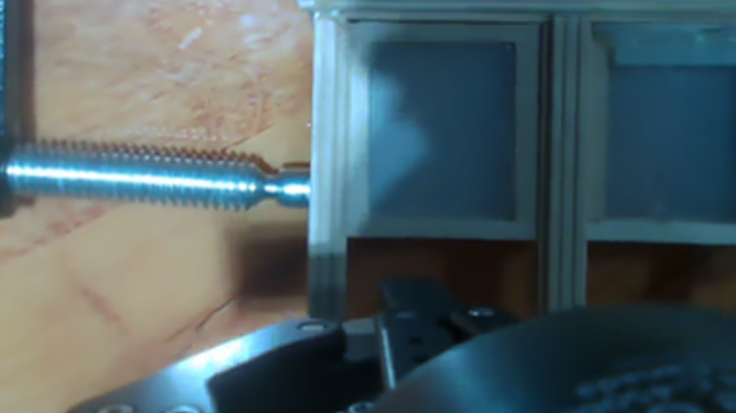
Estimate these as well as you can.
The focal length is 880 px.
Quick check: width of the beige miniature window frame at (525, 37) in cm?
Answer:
5.2 centimetres
